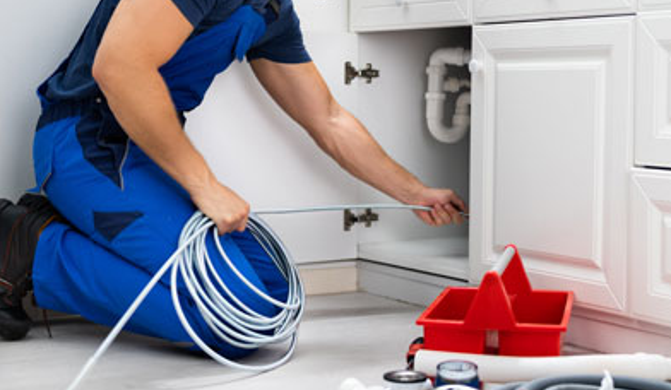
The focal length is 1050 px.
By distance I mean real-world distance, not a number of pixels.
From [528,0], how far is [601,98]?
12.9 inches

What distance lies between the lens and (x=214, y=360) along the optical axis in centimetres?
231

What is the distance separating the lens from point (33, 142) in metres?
2.63

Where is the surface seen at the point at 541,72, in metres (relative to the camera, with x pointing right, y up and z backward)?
(0.47, 0.28, -2.39)

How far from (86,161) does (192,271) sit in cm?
42

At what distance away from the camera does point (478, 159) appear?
2586mm

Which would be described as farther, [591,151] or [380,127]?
[380,127]

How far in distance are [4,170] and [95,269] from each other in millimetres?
459

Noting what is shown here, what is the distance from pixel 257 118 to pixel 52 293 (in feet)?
2.53

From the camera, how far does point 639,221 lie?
2166mm

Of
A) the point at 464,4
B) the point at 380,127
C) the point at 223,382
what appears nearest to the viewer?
the point at 223,382

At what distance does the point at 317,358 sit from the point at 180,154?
1.74 feet

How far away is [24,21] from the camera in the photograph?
2656mm

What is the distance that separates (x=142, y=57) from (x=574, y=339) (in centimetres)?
116

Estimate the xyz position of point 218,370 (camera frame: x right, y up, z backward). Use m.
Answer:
(-0.24, -0.37, -2.22)

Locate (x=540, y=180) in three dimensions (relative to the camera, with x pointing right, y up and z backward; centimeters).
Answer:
(48, 3, -242)

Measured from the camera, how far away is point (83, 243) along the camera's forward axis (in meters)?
2.43

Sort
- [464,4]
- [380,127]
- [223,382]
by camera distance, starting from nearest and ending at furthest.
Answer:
1. [223,382]
2. [464,4]
3. [380,127]

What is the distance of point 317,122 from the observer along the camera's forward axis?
2.78 meters

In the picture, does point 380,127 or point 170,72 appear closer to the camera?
point 170,72

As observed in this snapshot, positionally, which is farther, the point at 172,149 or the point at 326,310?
the point at 326,310

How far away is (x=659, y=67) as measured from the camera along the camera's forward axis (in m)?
2.11

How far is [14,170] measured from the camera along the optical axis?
105 inches
